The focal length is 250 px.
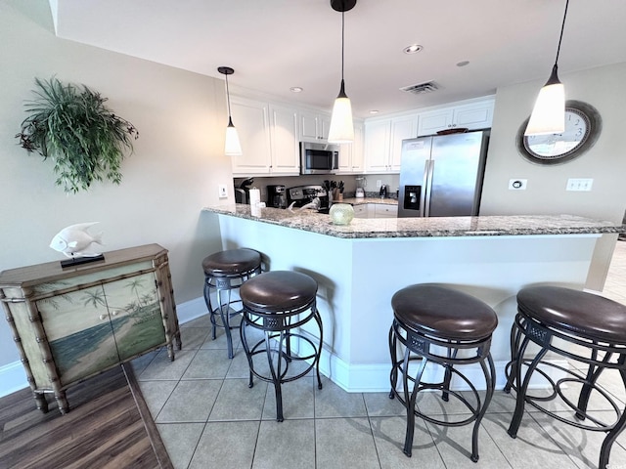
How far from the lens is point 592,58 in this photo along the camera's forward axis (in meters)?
2.06

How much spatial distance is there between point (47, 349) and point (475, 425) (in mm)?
2250

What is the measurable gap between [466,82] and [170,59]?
2669mm

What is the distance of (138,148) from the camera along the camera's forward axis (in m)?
1.95

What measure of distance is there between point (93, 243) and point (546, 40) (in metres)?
3.28

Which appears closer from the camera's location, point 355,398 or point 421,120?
point 355,398

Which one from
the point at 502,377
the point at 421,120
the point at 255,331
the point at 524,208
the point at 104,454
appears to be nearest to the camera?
the point at 104,454

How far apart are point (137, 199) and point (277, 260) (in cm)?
122

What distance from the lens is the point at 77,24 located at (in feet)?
4.83

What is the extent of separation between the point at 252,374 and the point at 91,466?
0.83 meters

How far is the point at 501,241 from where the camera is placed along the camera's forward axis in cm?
140

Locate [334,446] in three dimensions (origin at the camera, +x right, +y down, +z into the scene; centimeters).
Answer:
(11, 107, 127)

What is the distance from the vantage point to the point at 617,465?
116 centimetres

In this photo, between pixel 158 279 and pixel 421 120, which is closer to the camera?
pixel 158 279

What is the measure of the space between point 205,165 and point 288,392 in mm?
1993

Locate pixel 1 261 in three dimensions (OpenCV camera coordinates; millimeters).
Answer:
(-1912, 165, 1546)

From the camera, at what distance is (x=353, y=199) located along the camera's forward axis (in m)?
4.61

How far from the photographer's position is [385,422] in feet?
4.56

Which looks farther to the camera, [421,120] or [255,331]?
[421,120]

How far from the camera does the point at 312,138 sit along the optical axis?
11.3 feet

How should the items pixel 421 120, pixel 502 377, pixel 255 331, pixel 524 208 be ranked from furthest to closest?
pixel 421 120 → pixel 524 208 → pixel 255 331 → pixel 502 377

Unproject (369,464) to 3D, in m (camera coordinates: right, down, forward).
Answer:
(0.26, 1.08, 1.18)

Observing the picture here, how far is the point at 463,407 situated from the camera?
1464 millimetres
